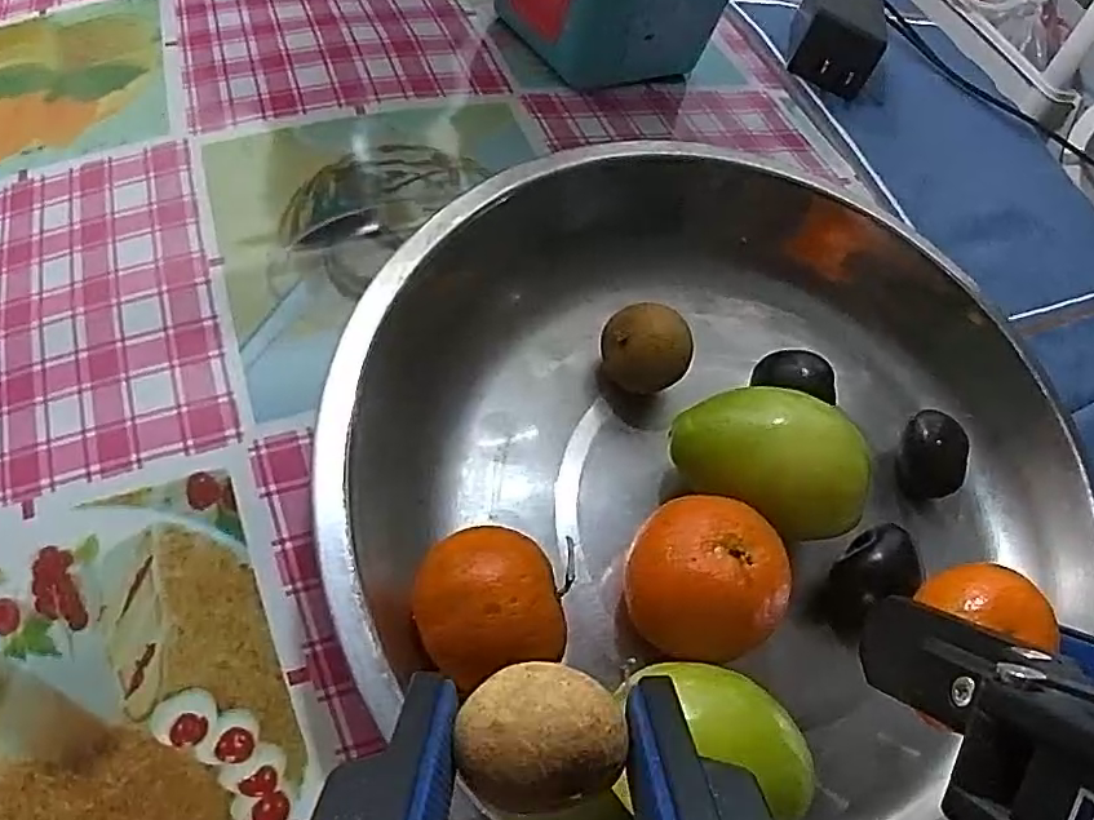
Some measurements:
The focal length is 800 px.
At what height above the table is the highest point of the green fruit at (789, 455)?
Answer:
About 3.8 cm
